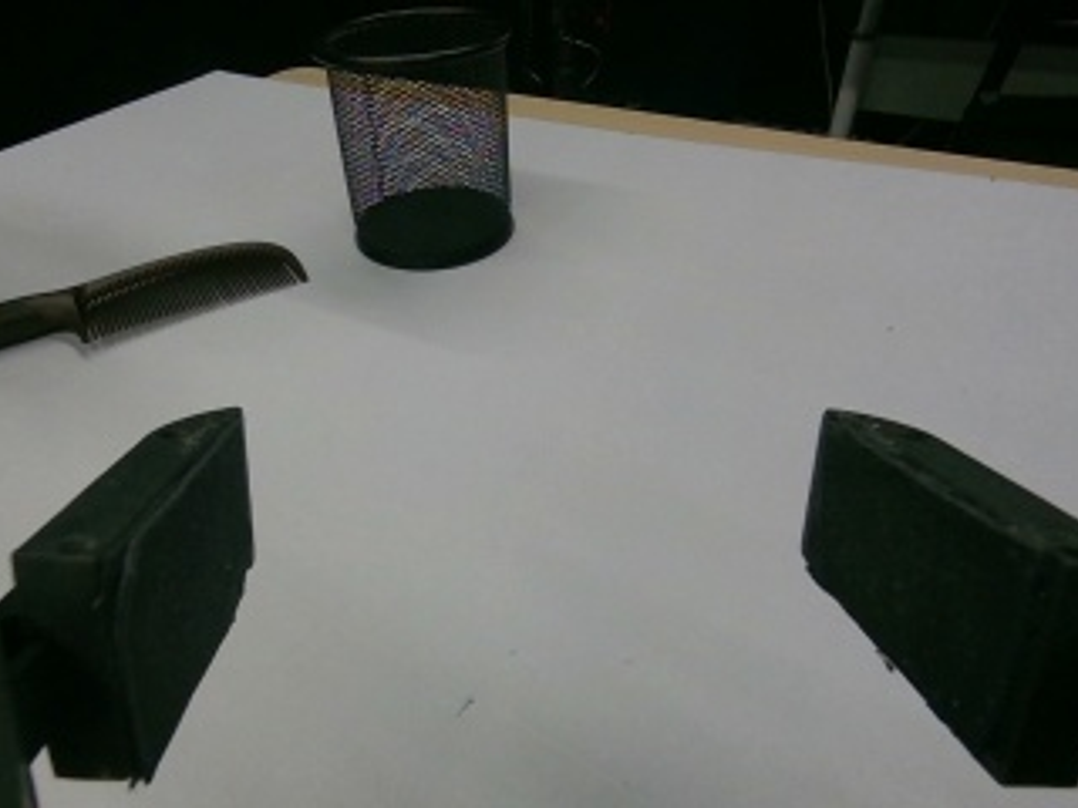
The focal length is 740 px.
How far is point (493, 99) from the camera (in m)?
0.320
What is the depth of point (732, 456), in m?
0.246
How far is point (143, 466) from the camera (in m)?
0.079
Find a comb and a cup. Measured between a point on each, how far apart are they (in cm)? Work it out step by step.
Comb: at (213, 277), depth ≈ 35.5 cm
Cup: at (419, 72), depth ≈ 29.5 cm
Difference in the image plane ≈ 12.6 cm
Depth difference = 35.5 − 29.5 = 6.0 cm
Straight-line distance = √(difference in the image plane² + depth difference²) = √(12.6² + 6.0²) = 14.0 cm
